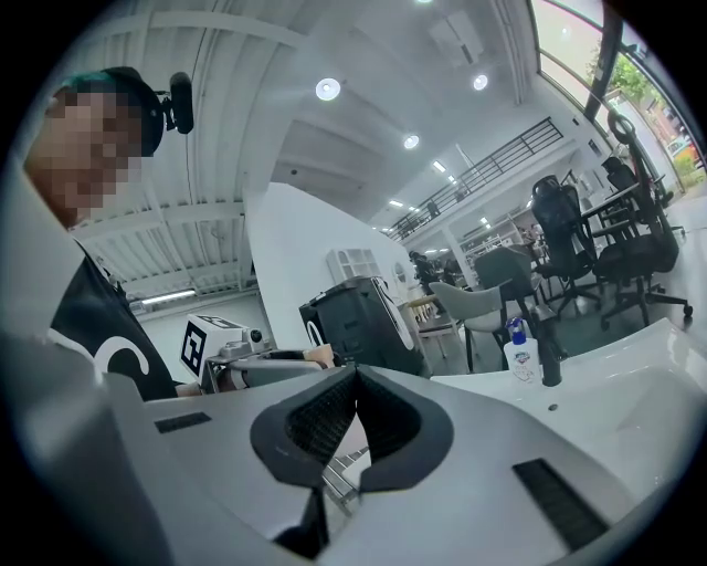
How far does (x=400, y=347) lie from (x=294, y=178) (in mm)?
5880

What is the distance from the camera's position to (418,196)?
19.605 feet

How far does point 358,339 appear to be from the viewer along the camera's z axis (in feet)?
4.10

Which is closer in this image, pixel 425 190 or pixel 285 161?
pixel 285 161

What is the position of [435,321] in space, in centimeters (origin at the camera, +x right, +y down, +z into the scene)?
(74.4, 34.7, 145.3)

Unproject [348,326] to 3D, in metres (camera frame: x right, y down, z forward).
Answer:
(-0.060, 0.335, 1.285)

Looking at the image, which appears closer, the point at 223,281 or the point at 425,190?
the point at 223,281

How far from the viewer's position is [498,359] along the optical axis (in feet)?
3.32

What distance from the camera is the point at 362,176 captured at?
18.877ft

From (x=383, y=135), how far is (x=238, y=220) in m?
5.20

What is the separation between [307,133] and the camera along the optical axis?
3.62 metres

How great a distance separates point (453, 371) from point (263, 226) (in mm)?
2255

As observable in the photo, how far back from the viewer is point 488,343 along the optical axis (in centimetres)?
133.6

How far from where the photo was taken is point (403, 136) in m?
4.41

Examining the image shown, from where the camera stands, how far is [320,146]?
13.698 ft

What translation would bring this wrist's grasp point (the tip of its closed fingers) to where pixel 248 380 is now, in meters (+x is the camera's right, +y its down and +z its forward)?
(-0.107, 0.049, 0.037)

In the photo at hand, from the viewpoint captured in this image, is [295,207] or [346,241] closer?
[295,207]

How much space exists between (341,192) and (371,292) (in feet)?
19.84

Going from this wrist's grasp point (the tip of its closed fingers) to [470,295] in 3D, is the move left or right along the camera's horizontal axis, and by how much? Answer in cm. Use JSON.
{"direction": "right", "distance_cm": 60.3}

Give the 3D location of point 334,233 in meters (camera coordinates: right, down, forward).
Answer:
(-0.442, -1.013, 3.262)

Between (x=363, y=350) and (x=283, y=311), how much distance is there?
0.78 meters

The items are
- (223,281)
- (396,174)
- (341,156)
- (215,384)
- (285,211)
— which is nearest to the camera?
(215,384)

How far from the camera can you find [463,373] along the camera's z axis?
1.12 metres

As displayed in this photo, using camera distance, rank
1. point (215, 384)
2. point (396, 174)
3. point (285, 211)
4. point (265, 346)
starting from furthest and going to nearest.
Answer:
point (396, 174) > point (285, 211) > point (265, 346) > point (215, 384)

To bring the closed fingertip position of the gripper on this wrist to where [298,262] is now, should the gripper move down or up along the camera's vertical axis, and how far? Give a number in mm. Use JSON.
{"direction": "up", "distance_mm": 380}

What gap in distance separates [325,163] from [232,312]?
17.304 ft

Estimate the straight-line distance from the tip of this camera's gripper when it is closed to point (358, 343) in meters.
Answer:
1.21
